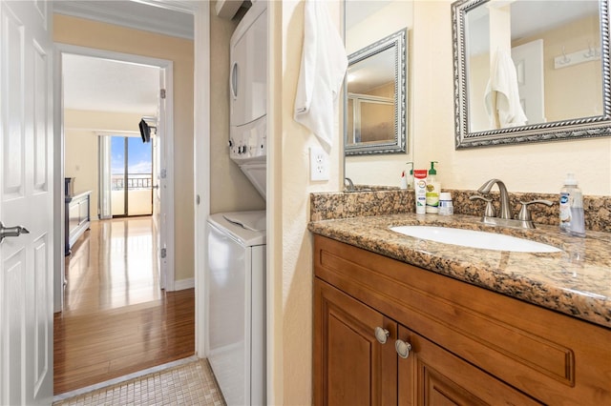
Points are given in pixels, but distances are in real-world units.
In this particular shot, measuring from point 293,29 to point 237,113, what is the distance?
0.73m

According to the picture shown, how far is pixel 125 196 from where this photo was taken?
27.1 feet

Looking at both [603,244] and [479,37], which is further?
[479,37]

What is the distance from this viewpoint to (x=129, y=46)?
2.83 metres

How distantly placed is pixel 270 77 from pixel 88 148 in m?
8.10

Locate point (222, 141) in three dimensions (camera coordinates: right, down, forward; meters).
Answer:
(-0.51, -0.38, 1.96)

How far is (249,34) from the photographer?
1.52 m

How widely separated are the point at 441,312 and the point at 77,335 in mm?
2472

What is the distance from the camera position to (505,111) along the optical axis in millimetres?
1195

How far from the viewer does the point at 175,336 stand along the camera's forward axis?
221cm

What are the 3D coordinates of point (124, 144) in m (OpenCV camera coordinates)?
(-4.66, -1.51, 8.25)

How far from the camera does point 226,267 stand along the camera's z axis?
56.1 inches

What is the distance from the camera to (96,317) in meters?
2.45

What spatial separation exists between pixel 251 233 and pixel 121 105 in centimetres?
674

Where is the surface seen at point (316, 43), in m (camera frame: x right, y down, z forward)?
(0.04, -0.54, 1.09)

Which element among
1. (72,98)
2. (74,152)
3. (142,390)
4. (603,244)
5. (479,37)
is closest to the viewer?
(603,244)

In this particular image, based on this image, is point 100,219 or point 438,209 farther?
point 100,219

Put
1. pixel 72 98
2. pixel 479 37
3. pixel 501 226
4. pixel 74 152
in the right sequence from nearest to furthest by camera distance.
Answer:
pixel 501 226, pixel 479 37, pixel 72 98, pixel 74 152

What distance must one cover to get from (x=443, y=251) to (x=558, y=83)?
0.79m

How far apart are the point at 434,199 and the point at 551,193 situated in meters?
0.39

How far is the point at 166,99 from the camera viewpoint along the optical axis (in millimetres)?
2965

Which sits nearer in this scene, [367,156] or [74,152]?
[367,156]

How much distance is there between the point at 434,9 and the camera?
4.78 feet
